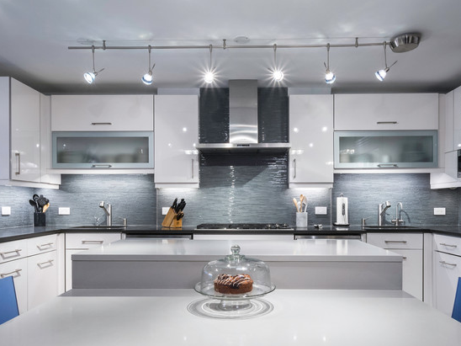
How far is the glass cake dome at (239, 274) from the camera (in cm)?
142.6
